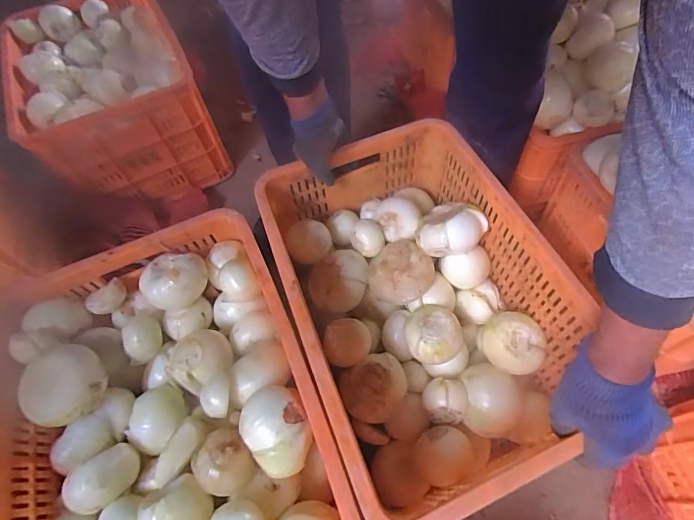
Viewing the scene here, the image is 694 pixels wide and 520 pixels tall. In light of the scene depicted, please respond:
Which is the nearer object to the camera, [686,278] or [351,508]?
[686,278]

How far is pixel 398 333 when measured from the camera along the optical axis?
706 millimetres

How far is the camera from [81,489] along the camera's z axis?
480 millimetres

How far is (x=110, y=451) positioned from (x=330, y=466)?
0.266 m

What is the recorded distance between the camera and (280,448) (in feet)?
1.497

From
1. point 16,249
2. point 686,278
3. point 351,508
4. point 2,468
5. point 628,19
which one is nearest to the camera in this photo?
point 686,278

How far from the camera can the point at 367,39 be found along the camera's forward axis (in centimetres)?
113.2

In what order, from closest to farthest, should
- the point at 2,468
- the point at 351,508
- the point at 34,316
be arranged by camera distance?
the point at 351,508, the point at 2,468, the point at 34,316

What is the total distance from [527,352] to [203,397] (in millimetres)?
461

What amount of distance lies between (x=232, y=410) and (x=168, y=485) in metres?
0.098

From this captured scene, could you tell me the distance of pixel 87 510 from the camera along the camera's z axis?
0.491 meters

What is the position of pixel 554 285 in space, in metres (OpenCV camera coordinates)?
(0.293, 0.033, 0.561)

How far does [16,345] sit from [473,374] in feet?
2.119

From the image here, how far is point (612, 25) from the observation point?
653mm

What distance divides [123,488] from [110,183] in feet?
2.259

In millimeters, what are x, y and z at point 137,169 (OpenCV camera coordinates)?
(-494, -217, 950)

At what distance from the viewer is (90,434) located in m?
0.542

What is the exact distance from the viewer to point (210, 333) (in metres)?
0.592

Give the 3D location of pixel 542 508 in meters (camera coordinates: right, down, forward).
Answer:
(0.321, 0.402, 0.682)

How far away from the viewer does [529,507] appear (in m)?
0.688

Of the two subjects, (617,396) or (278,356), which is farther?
(278,356)

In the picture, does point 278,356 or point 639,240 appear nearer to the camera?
point 639,240

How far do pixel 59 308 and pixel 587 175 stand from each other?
83.8cm
